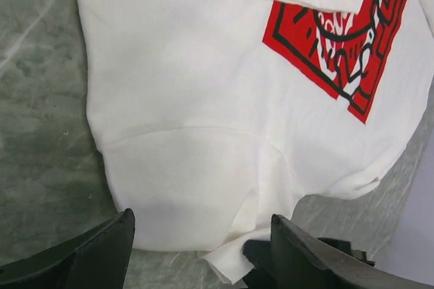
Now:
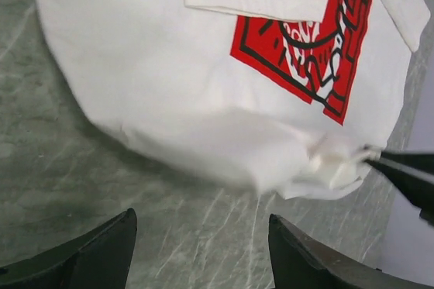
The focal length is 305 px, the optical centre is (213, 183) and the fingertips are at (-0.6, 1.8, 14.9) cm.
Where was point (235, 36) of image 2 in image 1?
[269, 22]
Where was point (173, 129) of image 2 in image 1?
[196, 119]
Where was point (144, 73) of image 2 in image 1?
[174, 55]
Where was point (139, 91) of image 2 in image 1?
[166, 74]
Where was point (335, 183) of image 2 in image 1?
[352, 183]
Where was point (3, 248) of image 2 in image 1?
[22, 225]
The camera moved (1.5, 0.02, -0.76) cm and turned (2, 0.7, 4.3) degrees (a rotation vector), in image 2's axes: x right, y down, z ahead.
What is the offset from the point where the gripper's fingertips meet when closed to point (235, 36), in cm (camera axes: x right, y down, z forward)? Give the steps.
Match in image 1: (269, 22)
Lens distortion: small
Corrected for the turn = (269, 22) rotated by (-2, -0.7, -4.3) degrees = (253, 32)
Parallax in x = 253 - 235 = 18 px
Pixels from centre = 253 - 213 = 40 px
Depth = (focal length * move right - pixels from centre * move ahead) / parallax = (305 * 1.5 - 40 * (-0.76)) / 18 = (457.5 - (-30.4)) / 18 = 487.9 / 18 = 27.1 cm
Right of the camera = (x - centre x) * depth / focal length = (235 - 213) * 27.1 / 305 = 2.0 cm
Down from the camera = (y - centre y) * depth / focal length = (36 - 183) * 27.1 / 305 = -13.1 cm
Offset = (right, down, depth) - fingertips = (2.0, -13.1, 27.1) - (-0.6, 1.8, 14.9) = (2.6, -14.9, 12.2) cm
Would closing now pinch that exact spot? no
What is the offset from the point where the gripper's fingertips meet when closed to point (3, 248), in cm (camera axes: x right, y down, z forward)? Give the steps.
Match in image 1: (22, 225)
Lens distortion: small
Corrected for the turn = (22, 225) rotated by (-2, -0.7, -4.3) degrees = (20, 251)
Parallax in x = 20 - 3 = 17 px
Pixels from centre = 20 - 213 = -193 px
Depth = (focal length * move right - pixels from centre * move ahead) / parallax = (305 * 1.5 - (-193) * (-0.76)) / 17 = (457.5 - 146.68) / 17 = 310.82 / 17 = 18.3 cm
Right of the camera: about -12.8 cm
Down from the camera: about 4.0 cm
Offset = (right, down, depth) - fingertips = (-12.8, 4.0, 18.3) - (-0.6, 1.8, 14.9) = (-12.2, 2.2, 3.4) cm
Would closing now pinch that exact spot? no
